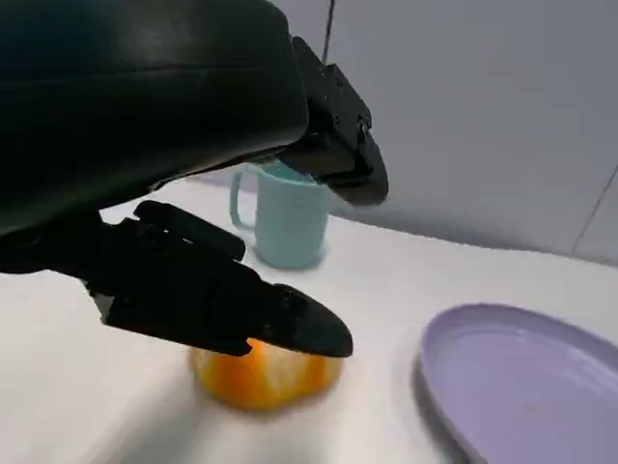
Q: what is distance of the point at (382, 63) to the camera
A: 42 cm
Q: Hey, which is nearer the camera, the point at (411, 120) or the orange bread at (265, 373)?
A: the orange bread at (265, 373)
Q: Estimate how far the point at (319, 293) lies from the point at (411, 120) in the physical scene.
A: 24 cm
